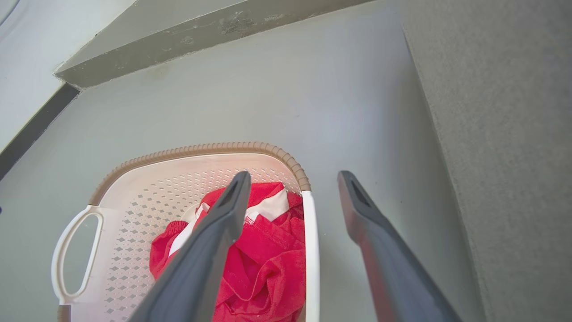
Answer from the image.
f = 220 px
The spot at <98, 260> appears at a camera distance of 24cm.
Along the camera's viewing axis, the spot at <523, 12> is 8cm out.
A string stretched from the spot at <313, 284> to the spot at <98, 260> would measure 26cm.
Of the spot at <489, 93> and the spot at <313, 284>, the one nearer the lens is the spot at <489, 93>.
